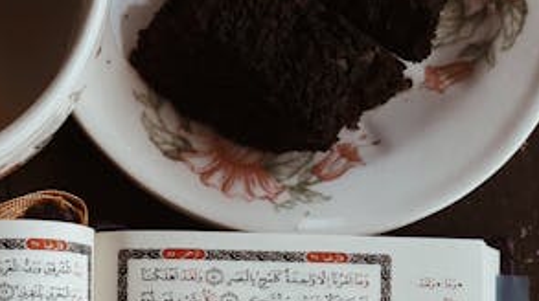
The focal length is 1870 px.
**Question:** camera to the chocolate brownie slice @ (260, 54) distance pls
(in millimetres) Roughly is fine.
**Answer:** 530

